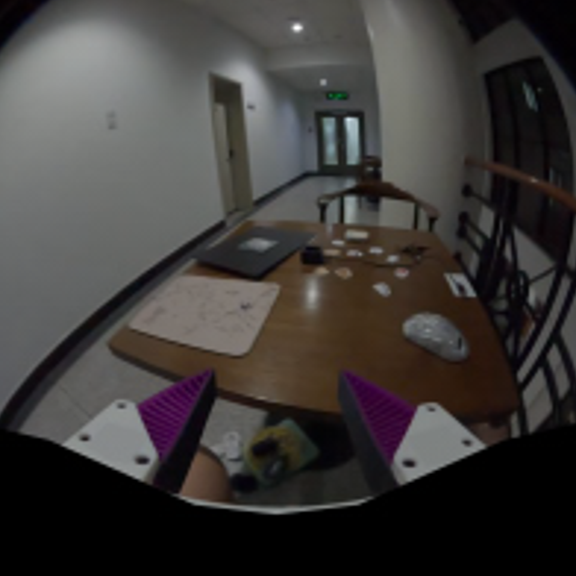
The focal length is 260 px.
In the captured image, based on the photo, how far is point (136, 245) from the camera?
1.931m

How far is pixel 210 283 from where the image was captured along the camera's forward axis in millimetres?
569

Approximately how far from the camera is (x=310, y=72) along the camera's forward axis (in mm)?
3739

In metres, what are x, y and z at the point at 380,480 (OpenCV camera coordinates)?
(0.035, 0.070, 0.068)

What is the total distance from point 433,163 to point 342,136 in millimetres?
5835

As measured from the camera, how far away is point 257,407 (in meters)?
0.324

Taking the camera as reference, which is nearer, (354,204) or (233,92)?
(233,92)

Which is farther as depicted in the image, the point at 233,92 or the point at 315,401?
the point at 233,92

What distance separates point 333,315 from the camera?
1.488 feet

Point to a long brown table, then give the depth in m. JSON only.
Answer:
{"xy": [315, 336], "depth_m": 0.411}

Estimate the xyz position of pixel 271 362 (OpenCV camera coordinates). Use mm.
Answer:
(-23, 110, 366)

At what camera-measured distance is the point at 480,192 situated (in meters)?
1.344

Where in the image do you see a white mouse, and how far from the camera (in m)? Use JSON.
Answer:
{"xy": [436, 336], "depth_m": 0.345}

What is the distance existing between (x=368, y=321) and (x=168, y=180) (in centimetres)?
240.1

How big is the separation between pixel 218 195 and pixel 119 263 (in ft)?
5.606

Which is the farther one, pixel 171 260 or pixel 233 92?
pixel 233 92

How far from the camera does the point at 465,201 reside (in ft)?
4.378

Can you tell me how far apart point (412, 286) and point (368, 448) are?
499 millimetres

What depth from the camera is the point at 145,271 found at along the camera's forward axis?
82.27 inches

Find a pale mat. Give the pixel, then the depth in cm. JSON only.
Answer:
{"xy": [207, 312], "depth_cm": 47.6}
